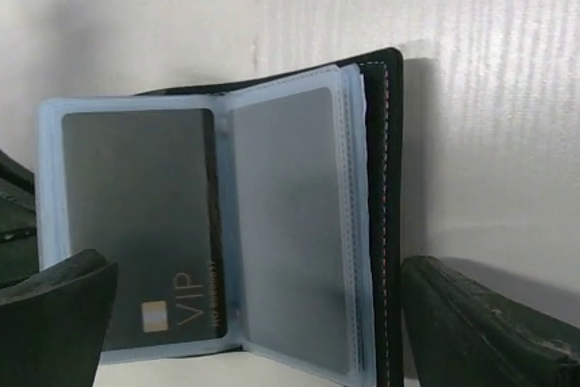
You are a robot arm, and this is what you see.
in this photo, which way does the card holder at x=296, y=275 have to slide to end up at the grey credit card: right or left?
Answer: left
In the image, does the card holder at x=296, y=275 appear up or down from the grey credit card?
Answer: down
